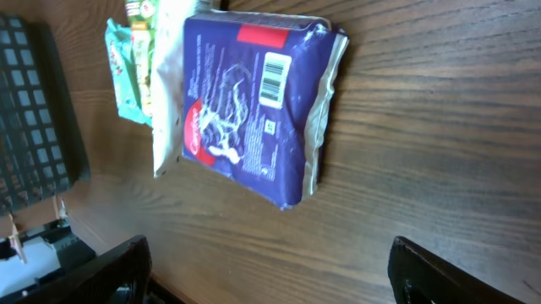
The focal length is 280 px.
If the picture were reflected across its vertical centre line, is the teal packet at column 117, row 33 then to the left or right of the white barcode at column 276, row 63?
right
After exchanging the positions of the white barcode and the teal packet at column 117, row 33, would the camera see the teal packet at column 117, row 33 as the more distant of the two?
no
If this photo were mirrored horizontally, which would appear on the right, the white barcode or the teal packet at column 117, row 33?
the teal packet
